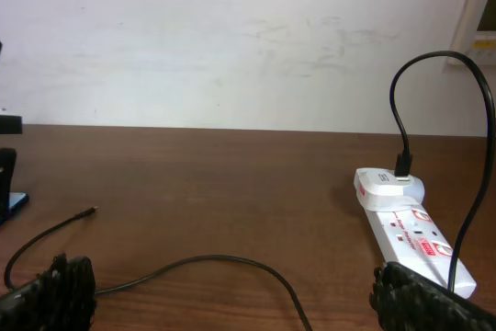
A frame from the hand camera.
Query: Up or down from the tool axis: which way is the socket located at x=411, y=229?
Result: down
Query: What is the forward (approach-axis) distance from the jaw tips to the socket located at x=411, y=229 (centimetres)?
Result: 19
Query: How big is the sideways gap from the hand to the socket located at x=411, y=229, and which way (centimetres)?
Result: right 19
